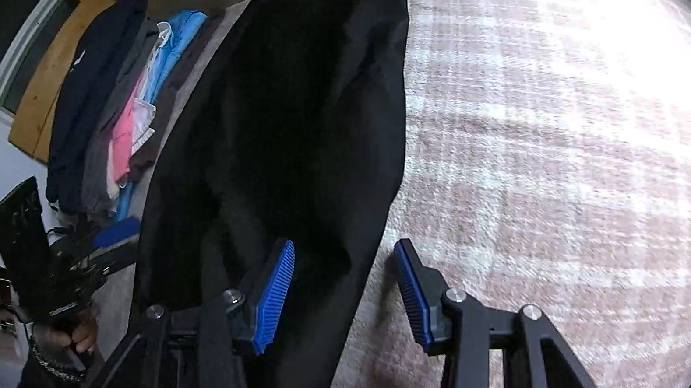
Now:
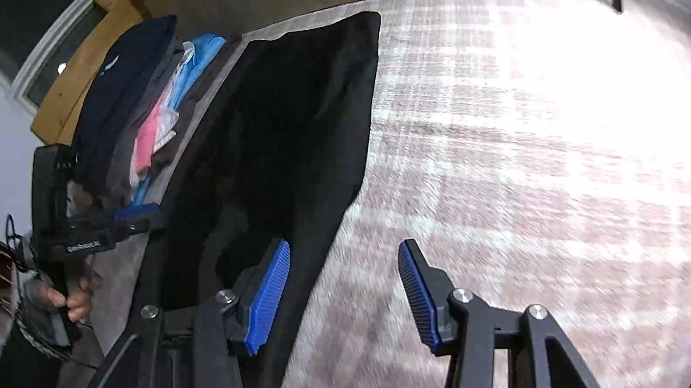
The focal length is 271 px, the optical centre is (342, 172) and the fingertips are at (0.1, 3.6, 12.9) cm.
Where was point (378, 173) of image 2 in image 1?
[417, 185]
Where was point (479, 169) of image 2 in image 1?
[545, 182]
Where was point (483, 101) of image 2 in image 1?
[541, 90]
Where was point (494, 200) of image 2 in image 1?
[563, 224]
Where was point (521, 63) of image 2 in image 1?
[575, 44]
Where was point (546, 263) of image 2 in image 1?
[609, 297]
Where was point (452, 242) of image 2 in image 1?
[515, 279]
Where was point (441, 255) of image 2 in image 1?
[502, 295]
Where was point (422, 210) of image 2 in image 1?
[479, 237]
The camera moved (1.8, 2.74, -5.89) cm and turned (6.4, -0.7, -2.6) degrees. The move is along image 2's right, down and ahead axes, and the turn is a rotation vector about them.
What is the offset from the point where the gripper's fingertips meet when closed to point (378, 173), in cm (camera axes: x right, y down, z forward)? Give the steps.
Same point in image 1: (417, 185)
Lens distortion: small
Without the rotation = (417, 185) rotated by (-6.4, 0.7, 2.6) degrees = (420, 219)
Disparity in y = 219 - 173 = 46 px
Pixels from centre = 219 - 172 = 47 px
Depth = (focal length · move down - pixels from centre · move ahead) / disparity = (271 · 2.74 - 47 · (-5.89)) / 46 = (742.54 - (-276.83)) / 46 = 1019.37 / 46 = 22.2 cm
Right of the camera = (x - centre x) · depth / focal length = (378 - 342) · 22.2 / 271 = 2.9 cm
Down from the camera = (y - centre y) · depth / focal length = (173 - 172) · 22.2 / 271 = 0.1 cm
From the fingertips = (right, down, depth) - fingertips = (2.9, 0.1, 22.2) - (0.1, 3.6, 12.9) = (2.8, -3.5, 9.3) cm
If I closed now, would that point be between the fingertips? no
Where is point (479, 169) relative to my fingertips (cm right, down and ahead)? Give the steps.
Same point in image 1: (545, 182)
Lens distortion: too large to triangulate
Estimated depth ≈ 18.0 cm
Right of the camera ≈ 10.0 cm
Down from the camera ≈ -0.2 cm
From the fingertips = (right, down, depth) - fingertips = (10.0, -0.2, 18.0) - (0.1, 3.6, 12.9) = (9.9, -3.8, 5.1) cm
If I closed now, would that point be between the fingertips? no
